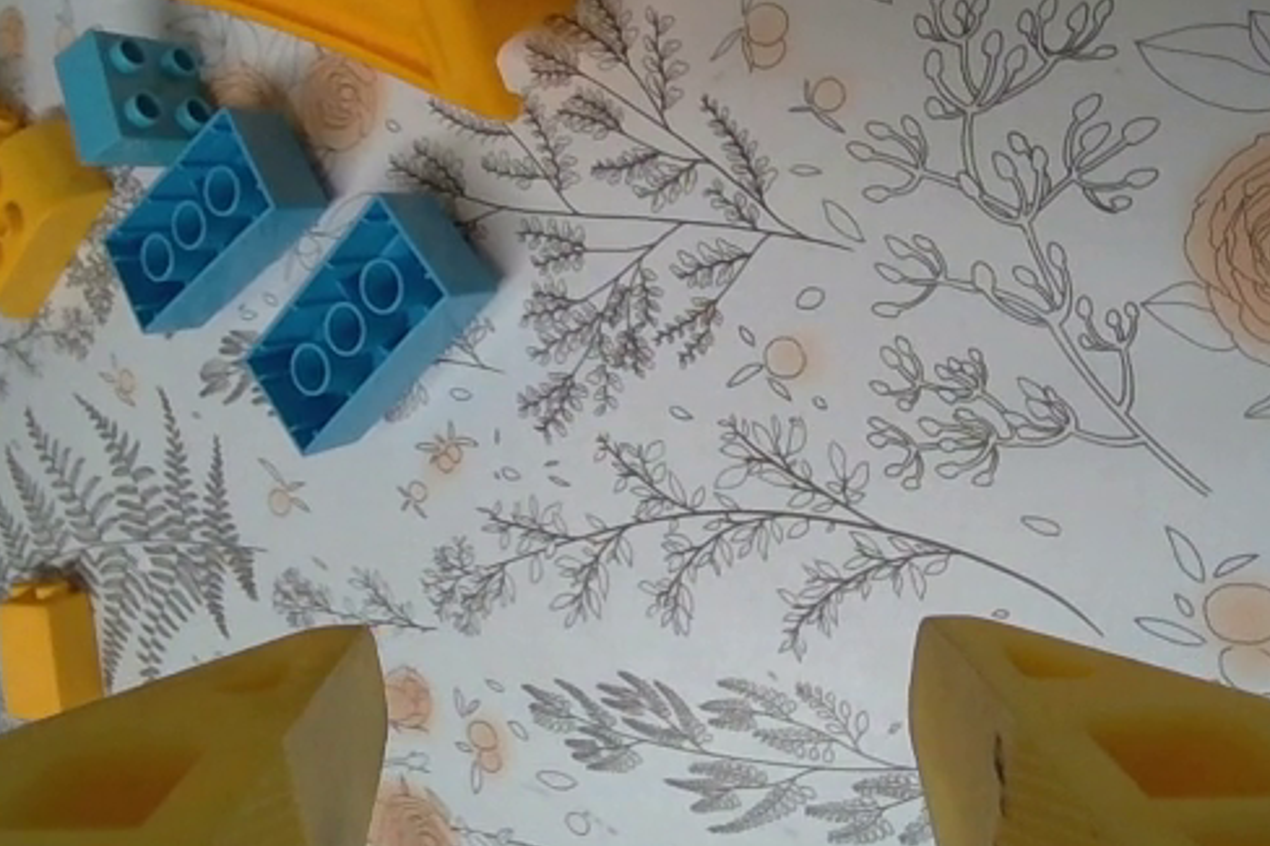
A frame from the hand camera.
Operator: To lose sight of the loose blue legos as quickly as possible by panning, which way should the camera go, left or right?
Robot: right
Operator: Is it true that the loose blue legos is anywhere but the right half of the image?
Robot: yes
